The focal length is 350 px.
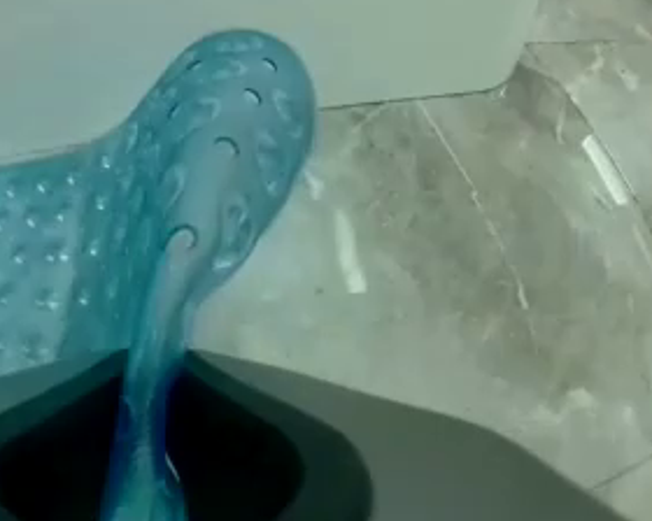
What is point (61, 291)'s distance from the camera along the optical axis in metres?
0.221

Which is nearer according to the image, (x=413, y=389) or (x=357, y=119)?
(x=413, y=389)

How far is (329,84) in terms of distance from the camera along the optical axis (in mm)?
295

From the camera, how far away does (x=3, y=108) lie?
21.3cm

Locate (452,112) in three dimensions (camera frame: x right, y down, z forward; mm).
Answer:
(124, -128, 332)

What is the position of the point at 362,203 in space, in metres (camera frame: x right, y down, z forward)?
(0.028, -0.043, 0.285)

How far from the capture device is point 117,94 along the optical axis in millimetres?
243

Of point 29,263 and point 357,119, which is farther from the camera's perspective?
point 357,119

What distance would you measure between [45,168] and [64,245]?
0.434 ft

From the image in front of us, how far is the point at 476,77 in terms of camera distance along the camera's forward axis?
1.067 ft

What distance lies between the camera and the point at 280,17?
228 millimetres

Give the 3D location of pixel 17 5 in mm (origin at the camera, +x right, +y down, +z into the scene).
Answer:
(-206, -185, 143)

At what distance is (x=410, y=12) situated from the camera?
252 millimetres

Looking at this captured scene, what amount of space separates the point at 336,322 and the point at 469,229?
0.125 meters

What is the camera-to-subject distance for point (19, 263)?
201 mm

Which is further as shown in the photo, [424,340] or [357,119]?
[357,119]

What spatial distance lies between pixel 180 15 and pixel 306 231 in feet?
0.614

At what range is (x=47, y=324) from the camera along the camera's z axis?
0.692 ft

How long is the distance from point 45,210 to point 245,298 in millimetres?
174

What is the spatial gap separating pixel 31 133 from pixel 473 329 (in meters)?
0.420

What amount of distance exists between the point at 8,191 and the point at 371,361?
34.6 centimetres
